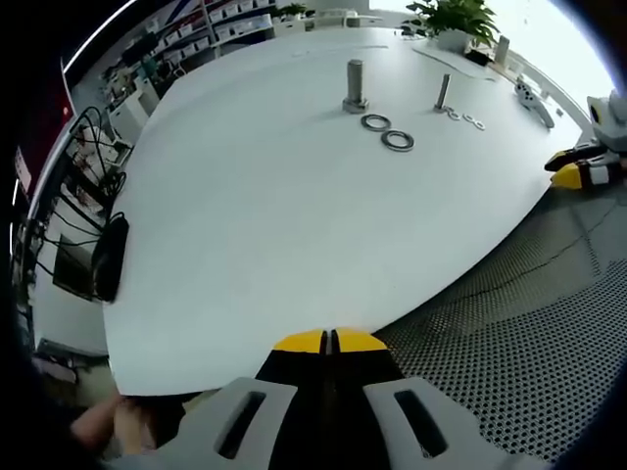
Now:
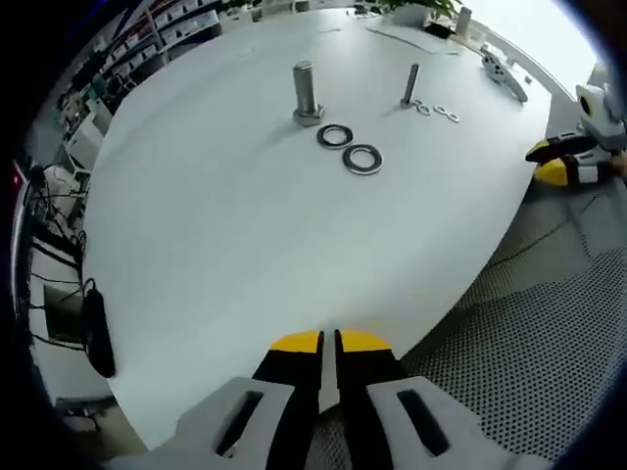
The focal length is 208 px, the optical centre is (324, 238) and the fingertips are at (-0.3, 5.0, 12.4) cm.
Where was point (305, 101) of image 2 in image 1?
[354, 92]
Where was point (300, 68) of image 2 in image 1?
[353, 63]
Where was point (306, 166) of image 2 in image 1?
[346, 142]
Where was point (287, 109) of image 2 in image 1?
[336, 98]
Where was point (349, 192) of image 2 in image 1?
[383, 162]
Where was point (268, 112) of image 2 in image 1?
[320, 99]
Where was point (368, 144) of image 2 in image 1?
[403, 131]
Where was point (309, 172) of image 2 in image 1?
[350, 144]
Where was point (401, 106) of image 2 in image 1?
[434, 110]
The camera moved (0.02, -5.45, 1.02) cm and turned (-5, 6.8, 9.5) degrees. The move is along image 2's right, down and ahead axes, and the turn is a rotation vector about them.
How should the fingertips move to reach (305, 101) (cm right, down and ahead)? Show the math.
In image 1: (354, 92)
Lens distortion: too large to triangulate
Depth by eye ≈ 16.9 cm
Right of the camera ≈ -1.8 cm
Down from the camera ≈ -13.3 cm
From the fingertips = (right, down, depth) - fingertips = (-1.8, -13.3, 16.9) - (-0.3, 5.0, 12.4) = (-1.5, -18.3, 4.5) cm
If I closed now, would that point be between the fingertips? no
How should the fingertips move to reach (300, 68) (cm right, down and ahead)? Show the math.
In image 1: (353, 63)
Lens distortion: too large to triangulate
Depth by eye ≈ 13.4 cm
Right of the camera ≈ -2.1 cm
Down from the camera ≈ -14.8 cm
From the fingertips = (right, down, depth) - fingertips = (-2.1, -14.8, 13.4) - (-0.3, 5.0, 12.4) = (-1.8, -19.8, 1.0) cm
If I closed now, would that point be between the fingertips? no
